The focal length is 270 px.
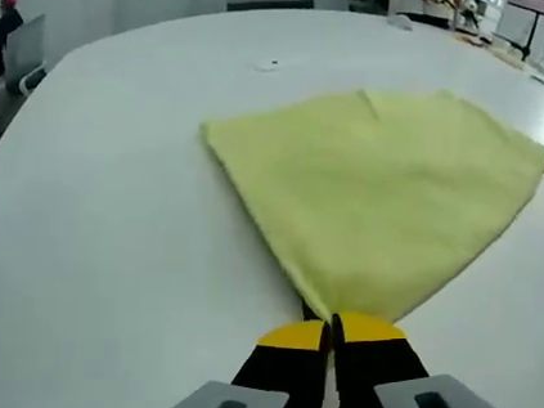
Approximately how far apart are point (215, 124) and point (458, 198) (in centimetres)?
22.2

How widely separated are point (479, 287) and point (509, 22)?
2.750 metres

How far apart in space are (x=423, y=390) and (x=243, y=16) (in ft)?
2.969

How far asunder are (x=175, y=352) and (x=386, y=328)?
103 mm

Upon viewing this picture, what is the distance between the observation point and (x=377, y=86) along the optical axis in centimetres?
33.1

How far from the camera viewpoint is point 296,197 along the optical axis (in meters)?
0.173

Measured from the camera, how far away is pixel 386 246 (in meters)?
0.147

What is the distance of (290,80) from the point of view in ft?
1.075

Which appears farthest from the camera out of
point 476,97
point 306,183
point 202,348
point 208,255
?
point 476,97

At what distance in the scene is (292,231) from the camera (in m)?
0.156

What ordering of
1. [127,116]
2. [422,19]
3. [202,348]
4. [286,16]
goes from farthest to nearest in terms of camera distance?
[422,19] > [286,16] > [127,116] > [202,348]

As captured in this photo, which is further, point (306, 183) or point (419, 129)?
point (419, 129)

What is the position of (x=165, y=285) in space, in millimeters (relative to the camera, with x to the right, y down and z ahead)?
(-63, 47, 146)

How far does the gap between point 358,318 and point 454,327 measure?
80 millimetres

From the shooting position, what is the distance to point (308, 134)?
0.727ft

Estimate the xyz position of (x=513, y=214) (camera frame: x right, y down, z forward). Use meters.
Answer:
(0.209, 0.012, 0.169)

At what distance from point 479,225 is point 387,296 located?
102mm

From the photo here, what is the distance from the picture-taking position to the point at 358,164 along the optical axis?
0.644 feet

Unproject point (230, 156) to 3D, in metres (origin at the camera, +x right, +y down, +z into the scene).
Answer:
(-0.032, -0.036, 0.208)

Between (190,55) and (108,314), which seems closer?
(108,314)

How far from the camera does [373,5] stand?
6.153ft

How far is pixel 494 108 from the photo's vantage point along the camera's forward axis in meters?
0.334

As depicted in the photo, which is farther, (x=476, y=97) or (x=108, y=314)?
(x=476, y=97)
